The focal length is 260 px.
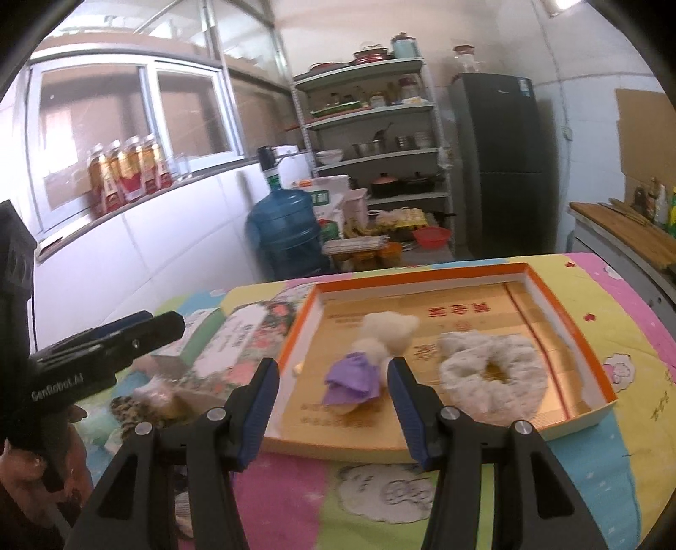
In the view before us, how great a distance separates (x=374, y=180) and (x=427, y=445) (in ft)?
6.722

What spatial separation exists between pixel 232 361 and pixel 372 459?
14.2 centimetres

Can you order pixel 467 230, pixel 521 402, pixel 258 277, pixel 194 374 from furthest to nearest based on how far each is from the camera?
pixel 467 230 → pixel 258 277 → pixel 194 374 → pixel 521 402

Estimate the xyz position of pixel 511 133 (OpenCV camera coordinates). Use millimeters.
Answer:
(1155, -1064, 1157)

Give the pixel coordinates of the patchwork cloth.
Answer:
(625,338)

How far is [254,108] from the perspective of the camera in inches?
51.39

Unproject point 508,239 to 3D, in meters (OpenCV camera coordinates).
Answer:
(1.264, -0.412, 1.560)

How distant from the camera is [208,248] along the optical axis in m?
0.762

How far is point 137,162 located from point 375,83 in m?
1.944

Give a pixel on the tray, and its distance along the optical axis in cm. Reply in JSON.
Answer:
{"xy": [427, 273], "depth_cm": 31.1}

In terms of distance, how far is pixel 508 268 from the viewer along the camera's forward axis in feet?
0.920

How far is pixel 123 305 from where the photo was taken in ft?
1.467

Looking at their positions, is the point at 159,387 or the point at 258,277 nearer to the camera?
the point at 159,387

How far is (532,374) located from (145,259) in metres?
0.746

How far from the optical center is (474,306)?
27.5cm

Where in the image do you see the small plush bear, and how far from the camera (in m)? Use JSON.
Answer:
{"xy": [382, 338], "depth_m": 0.216}

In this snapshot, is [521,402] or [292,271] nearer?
[521,402]

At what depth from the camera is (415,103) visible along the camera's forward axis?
1398 millimetres

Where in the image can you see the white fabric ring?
[492,383]

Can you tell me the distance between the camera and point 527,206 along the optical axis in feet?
4.589

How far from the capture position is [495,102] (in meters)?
1.065
